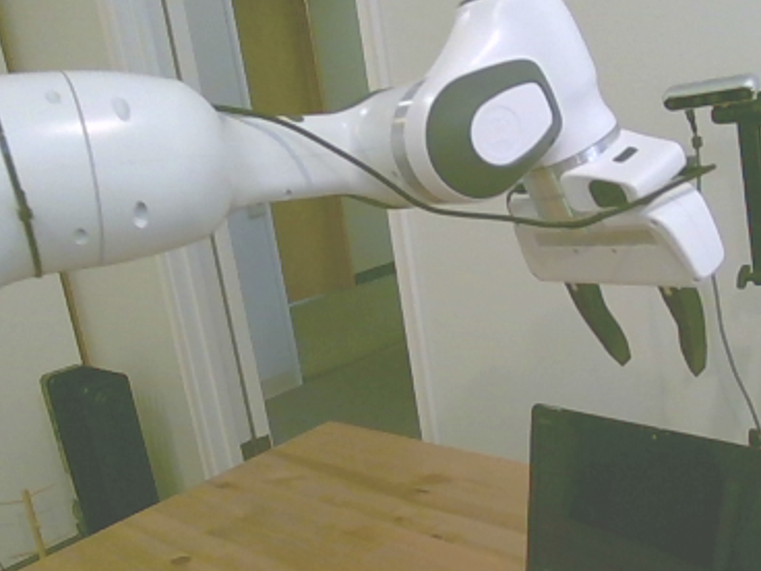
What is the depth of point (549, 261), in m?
0.733
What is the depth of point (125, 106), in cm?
42.9
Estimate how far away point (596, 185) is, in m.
0.604
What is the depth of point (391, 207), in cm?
66.9
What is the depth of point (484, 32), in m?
0.568
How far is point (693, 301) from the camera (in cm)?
66.4
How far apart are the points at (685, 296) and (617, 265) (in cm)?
5.9
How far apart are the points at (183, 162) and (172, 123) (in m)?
0.021
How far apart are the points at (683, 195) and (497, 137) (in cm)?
14.9
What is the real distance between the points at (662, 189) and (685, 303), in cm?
10.3
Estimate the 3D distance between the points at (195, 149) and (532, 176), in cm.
27.4
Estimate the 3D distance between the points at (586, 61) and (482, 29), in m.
0.085
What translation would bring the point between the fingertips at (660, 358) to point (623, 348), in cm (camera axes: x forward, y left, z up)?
2.9, 2.7, 0.9
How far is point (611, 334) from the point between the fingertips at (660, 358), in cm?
5.0
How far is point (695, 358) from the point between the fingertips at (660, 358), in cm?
5.2
